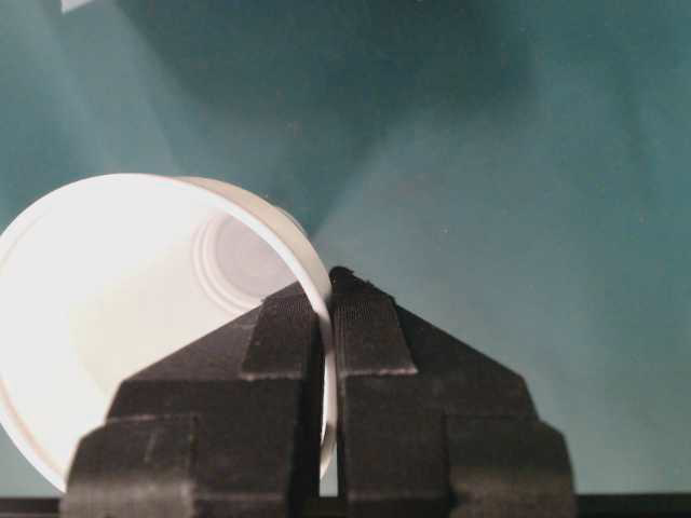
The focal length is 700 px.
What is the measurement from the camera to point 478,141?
0.213 m

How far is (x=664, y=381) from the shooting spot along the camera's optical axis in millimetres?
238

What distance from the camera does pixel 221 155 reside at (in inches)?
8.51

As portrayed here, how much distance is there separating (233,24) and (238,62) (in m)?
0.011

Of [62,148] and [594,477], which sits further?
[594,477]

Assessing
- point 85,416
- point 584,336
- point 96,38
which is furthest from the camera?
point 584,336

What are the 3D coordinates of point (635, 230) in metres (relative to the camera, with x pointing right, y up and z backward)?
(0.093, 0.012, -0.221)

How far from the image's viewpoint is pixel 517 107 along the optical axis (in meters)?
0.210

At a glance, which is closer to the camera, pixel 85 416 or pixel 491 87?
pixel 85 416

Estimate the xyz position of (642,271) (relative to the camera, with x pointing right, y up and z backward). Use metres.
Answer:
(0.097, -0.001, -0.225)

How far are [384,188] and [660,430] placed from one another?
0.129 meters

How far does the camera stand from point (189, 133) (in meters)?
0.214

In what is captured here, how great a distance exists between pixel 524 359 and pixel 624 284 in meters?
0.041

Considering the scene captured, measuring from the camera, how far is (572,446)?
24.7cm

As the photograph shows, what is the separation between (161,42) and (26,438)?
0.381 feet

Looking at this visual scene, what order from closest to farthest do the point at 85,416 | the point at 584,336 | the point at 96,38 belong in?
the point at 85,416 < the point at 96,38 < the point at 584,336

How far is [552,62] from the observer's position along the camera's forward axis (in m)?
0.205

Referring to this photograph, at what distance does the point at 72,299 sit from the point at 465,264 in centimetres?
12.0

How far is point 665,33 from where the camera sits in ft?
0.663

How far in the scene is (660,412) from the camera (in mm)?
241

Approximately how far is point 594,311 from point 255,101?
128mm

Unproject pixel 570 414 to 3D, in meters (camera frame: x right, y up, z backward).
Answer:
(0.079, -0.050, -0.242)
